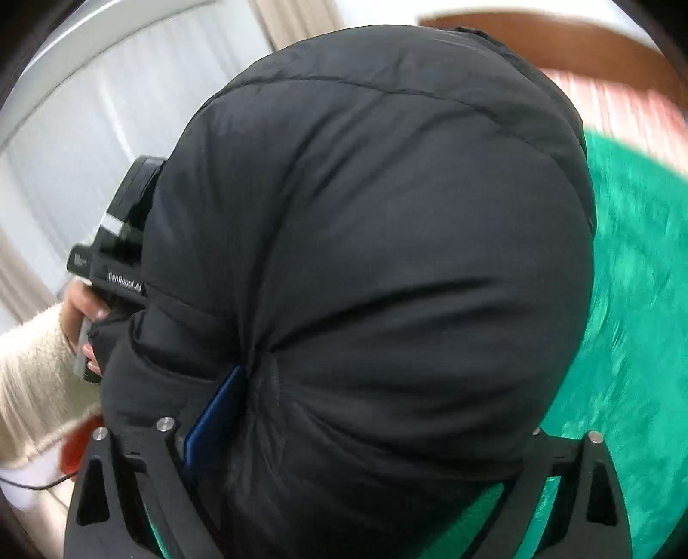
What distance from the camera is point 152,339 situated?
0.097 m

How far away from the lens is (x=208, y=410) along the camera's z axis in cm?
7.2

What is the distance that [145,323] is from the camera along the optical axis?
102 millimetres

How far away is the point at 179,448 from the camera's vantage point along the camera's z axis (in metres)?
0.055

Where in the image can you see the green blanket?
(637, 301)

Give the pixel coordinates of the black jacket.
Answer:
(379,258)

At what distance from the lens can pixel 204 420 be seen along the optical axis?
2.68 inches

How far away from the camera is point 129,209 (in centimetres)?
13.6
